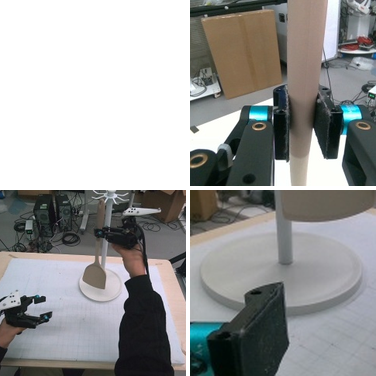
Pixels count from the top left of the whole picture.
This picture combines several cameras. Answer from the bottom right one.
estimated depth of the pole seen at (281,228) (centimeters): 37.3
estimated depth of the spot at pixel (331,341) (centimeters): 28.4
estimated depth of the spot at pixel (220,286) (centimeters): 35.9
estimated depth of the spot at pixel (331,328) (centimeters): 30.2
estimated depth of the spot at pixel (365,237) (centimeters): 50.7
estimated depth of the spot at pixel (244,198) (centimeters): 271.5
